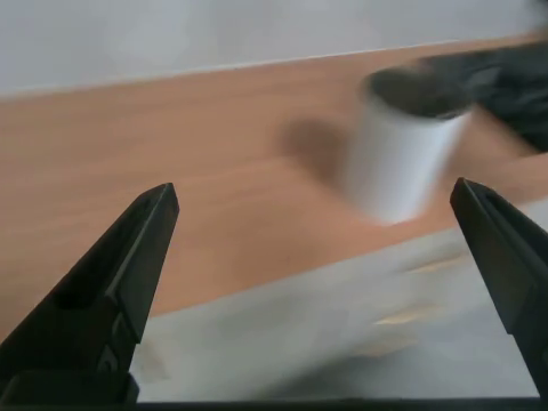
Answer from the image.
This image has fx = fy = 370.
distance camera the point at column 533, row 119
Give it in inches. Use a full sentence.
The point at column 533, row 119 lies at roughly 34.1 in from the camera.

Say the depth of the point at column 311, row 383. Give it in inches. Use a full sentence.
The point at column 311, row 383 appears at a camera distance of 46.0 in.

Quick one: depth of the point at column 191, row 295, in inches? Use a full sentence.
The picture puts the point at column 191, row 295 at a depth of 19.7 in.

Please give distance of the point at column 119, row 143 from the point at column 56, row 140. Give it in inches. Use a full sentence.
The real-world distance between the point at column 119, row 143 and the point at column 56, row 140 is approximately 4.4 in.

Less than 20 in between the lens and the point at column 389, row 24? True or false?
false

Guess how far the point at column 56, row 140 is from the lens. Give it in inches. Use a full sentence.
The range from the camera to the point at column 56, row 140 is 27.0 in.

